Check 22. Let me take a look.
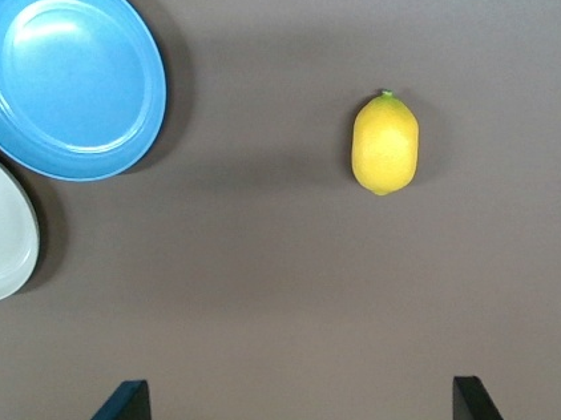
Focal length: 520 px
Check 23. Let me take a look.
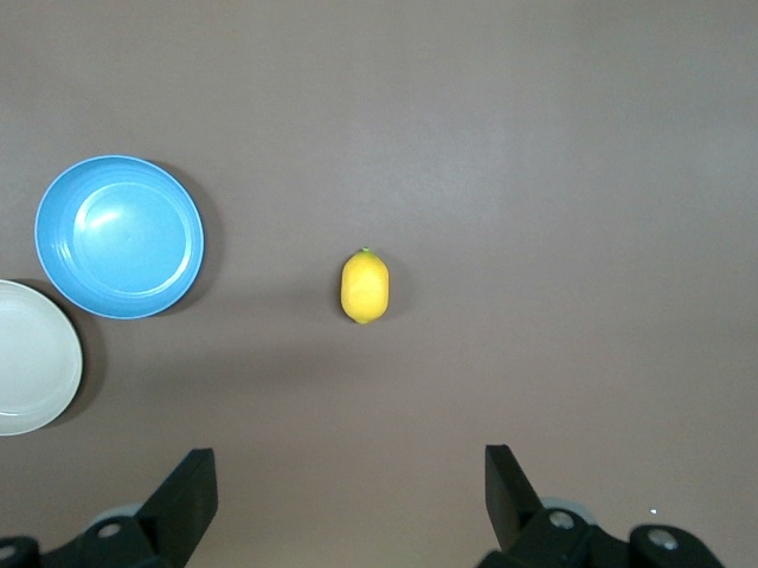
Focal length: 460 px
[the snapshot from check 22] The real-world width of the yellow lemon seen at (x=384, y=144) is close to six centimetres.
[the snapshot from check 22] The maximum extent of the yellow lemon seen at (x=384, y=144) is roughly nine centimetres.
